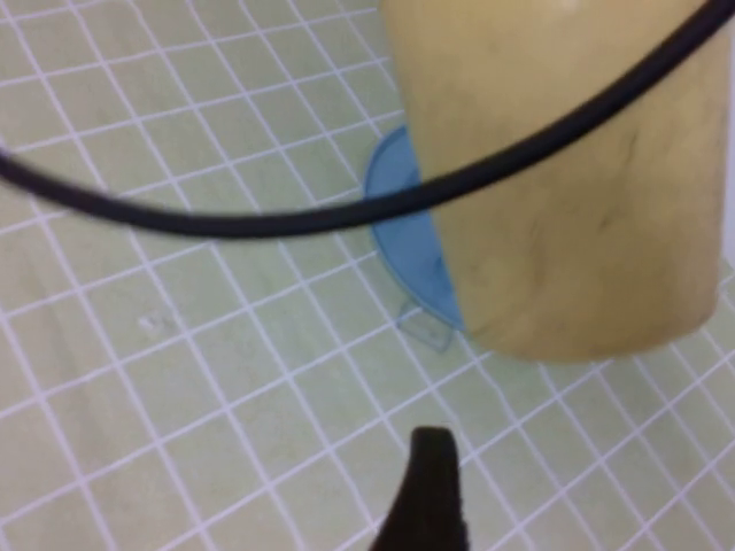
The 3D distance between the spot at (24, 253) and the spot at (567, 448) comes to 0.35 metres.
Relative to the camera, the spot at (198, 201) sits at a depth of 0.44 metres.
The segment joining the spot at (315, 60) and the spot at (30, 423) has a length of 0.33 metres.
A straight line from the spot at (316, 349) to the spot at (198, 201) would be 0.12 metres long.
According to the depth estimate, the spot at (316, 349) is 0.42 metres from the camera.
